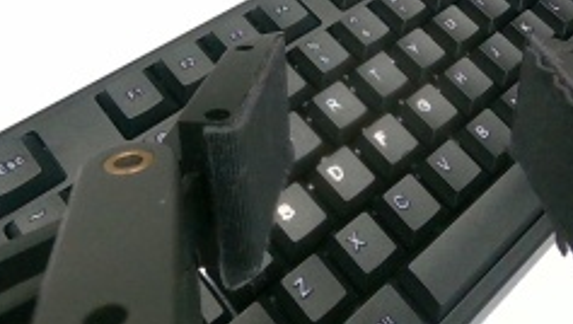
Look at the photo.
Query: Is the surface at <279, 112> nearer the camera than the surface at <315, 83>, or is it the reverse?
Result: the surface at <279, 112>
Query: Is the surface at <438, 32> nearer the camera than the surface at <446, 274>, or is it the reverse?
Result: the surface at <446, 274>
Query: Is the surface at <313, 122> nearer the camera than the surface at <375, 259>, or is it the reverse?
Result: the surface at <375, 259>
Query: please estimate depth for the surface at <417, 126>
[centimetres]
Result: 16.5 cm
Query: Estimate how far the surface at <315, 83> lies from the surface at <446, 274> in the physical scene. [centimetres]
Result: 7.3 cm
